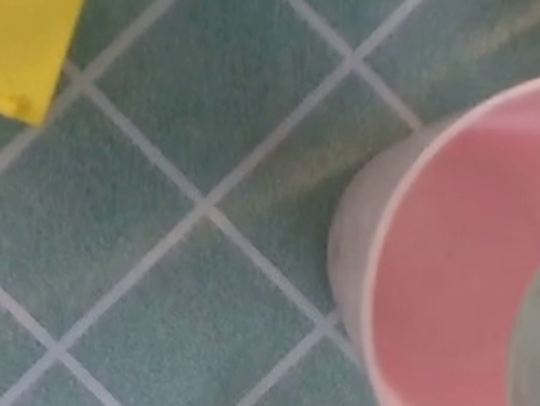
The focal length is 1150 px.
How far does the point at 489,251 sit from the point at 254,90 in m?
0.067

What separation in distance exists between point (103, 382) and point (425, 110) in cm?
9.9

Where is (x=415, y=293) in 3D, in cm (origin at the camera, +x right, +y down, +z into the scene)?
(3.4, 2.1, 27.3)

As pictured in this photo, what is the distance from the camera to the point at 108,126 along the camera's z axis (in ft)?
0.873

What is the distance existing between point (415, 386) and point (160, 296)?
6.1 cm

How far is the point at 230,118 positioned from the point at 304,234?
32mm

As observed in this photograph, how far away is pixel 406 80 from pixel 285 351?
0.230 feet

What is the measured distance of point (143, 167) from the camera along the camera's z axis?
0.877ft

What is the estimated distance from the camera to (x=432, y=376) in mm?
266

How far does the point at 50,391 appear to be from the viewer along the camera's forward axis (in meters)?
0.265

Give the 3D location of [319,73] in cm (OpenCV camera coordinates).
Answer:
(1.1, -3.1, 27.3)

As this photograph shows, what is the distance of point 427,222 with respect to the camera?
273 millimetres

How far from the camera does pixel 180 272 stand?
26.9cm

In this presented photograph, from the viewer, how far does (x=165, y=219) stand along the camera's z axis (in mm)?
268

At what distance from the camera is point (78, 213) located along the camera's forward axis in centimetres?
26.5

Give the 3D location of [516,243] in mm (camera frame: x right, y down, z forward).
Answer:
(57, 10, 275)

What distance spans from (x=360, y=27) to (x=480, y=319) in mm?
74

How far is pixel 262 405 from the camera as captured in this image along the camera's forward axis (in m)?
0.272
